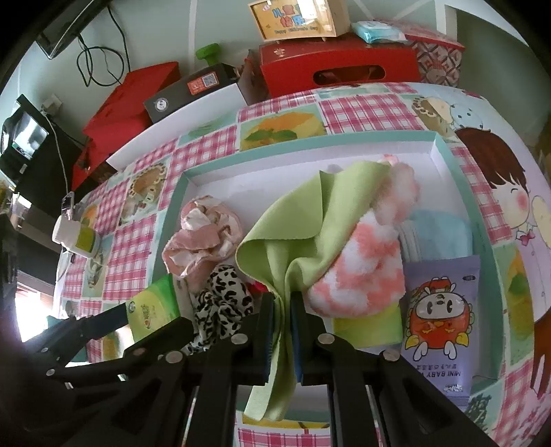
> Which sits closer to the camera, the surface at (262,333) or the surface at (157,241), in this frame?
The surface at (262,333)
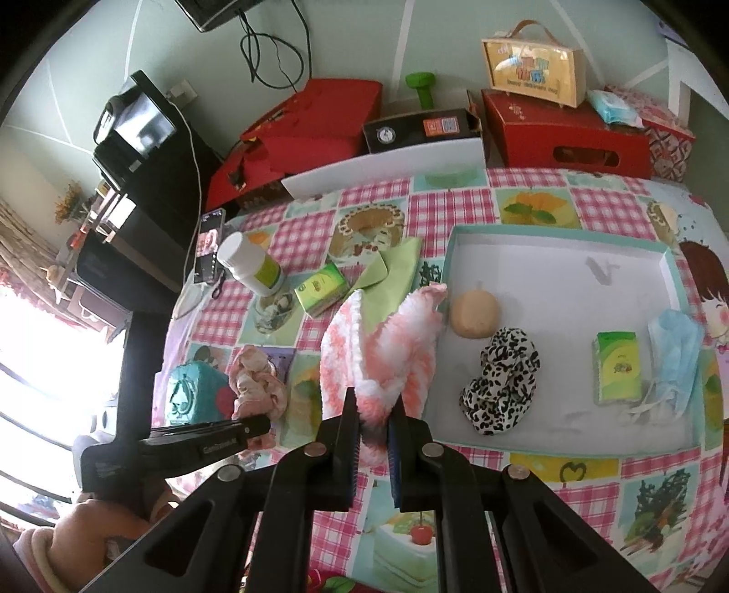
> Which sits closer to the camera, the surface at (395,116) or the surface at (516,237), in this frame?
The surface at (516,237)
